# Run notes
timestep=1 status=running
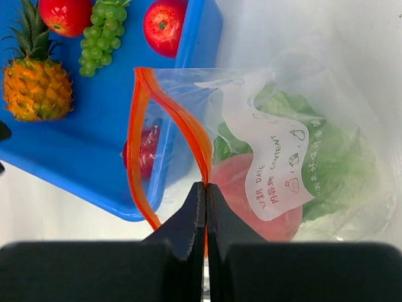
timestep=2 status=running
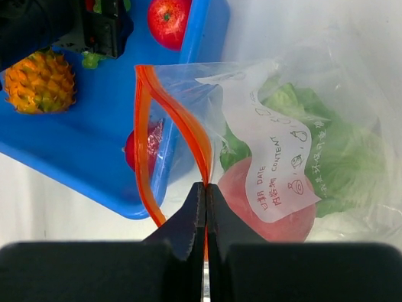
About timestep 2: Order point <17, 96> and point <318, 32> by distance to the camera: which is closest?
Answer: point <318, 32>
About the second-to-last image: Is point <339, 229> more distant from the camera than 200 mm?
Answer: yes
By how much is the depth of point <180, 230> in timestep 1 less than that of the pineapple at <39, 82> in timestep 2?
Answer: 358 mm
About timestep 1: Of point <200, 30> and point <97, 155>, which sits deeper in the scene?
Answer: point <97, 155>
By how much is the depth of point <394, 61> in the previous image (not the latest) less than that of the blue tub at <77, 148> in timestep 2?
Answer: 137 mm
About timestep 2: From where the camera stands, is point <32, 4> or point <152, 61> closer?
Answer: point <32, 4>
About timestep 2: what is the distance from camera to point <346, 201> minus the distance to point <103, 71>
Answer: about -167 mm
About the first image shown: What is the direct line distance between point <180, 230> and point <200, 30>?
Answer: about 288 mm
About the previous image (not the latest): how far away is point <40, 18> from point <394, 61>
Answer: about 506 mm
